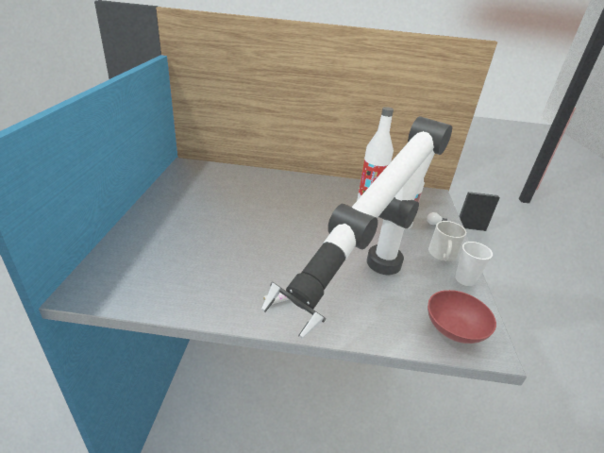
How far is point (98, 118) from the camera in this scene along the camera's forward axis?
0.91m

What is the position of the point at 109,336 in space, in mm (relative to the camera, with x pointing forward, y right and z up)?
(1080, -529, -301)

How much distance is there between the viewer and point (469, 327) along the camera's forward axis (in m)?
0.83

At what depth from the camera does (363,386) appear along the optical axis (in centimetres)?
170.4

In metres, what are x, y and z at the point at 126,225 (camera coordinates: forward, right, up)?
(1.041, -0.462, 0.004)

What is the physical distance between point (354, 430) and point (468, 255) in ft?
3.25

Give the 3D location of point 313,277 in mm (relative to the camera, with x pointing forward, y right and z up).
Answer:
(660, 20, -86)

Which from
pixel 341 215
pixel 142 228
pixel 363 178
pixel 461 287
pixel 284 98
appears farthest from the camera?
pixel 284 98

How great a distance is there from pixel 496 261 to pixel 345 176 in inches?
64.13

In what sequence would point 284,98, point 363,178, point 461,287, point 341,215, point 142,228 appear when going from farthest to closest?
1. point 284,98
2. point 363,178
3. point 142,228
4. point 461,287
5. point 341,215

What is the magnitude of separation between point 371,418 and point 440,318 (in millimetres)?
941

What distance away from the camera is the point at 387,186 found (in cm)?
77.4

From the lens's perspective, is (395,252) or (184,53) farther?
(184,53)

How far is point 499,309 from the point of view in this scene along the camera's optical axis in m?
2.17

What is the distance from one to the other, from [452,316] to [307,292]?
38.9 cm

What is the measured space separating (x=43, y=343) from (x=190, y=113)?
814 millimetres

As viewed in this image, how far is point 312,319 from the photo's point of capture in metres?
0.64

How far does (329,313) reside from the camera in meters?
0.83

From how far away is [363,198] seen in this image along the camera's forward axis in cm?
76.3

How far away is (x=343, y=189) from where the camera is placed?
130.0 centimetres

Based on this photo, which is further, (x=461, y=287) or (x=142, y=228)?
(x=142, y=228)

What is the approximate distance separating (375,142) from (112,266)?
2.431 ft

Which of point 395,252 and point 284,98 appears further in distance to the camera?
point 284,98
